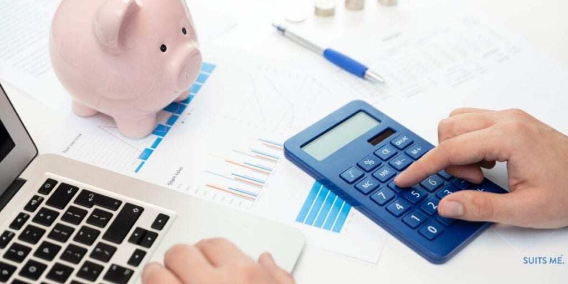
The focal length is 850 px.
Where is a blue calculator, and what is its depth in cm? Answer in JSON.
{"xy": [371, 175], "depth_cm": 66.8}
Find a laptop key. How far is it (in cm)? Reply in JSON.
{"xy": [123, 223], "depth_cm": 61.1}
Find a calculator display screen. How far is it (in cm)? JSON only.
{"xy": [340, 136], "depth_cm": 70.8}
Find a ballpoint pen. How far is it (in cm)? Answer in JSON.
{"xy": [333, 56], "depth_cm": 80.6}
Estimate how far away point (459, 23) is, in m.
0.87
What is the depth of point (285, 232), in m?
0.63
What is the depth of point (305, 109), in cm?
75.0
